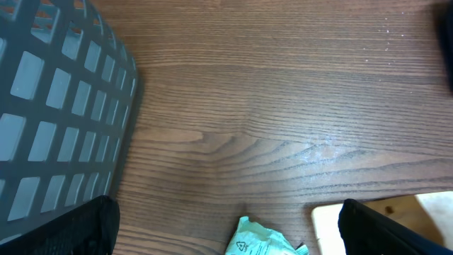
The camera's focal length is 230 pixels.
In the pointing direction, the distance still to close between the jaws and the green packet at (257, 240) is 88 mm.
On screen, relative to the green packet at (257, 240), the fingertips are higher.
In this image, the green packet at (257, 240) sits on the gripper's right.
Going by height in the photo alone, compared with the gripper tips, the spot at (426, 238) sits lower.
